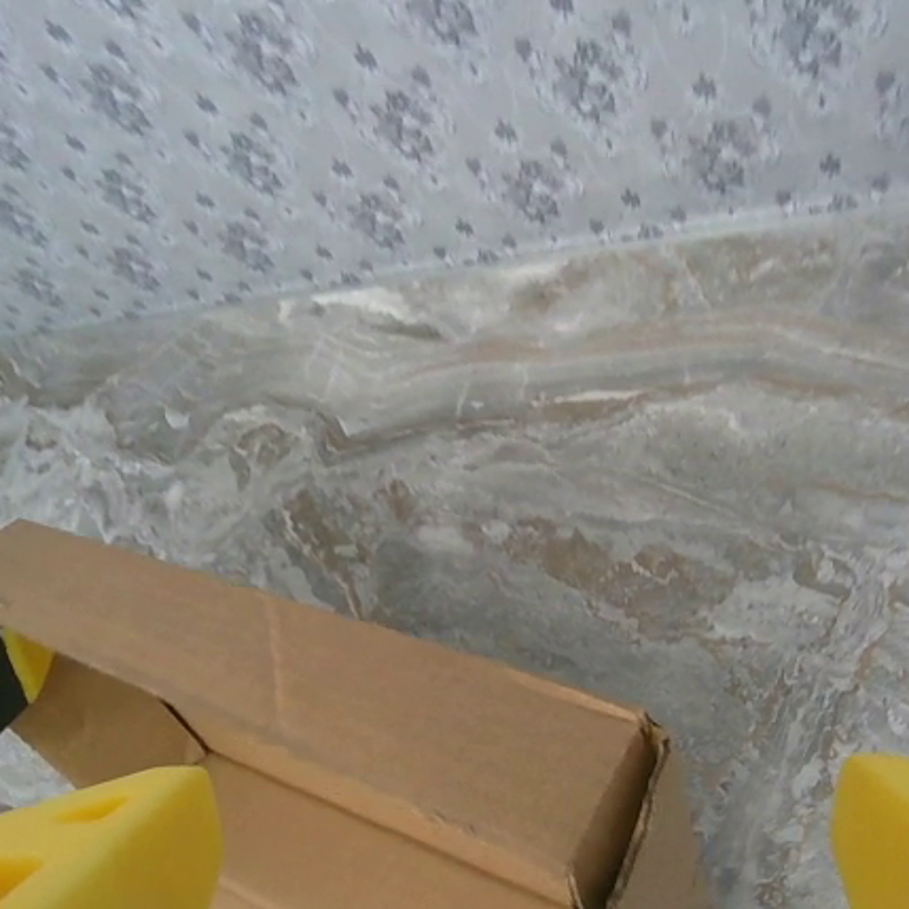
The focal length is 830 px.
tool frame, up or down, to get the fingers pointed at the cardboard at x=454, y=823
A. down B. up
A
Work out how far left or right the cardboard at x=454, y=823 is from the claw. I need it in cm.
left 1.4cm
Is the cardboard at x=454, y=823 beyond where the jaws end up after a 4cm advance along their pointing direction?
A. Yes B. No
A
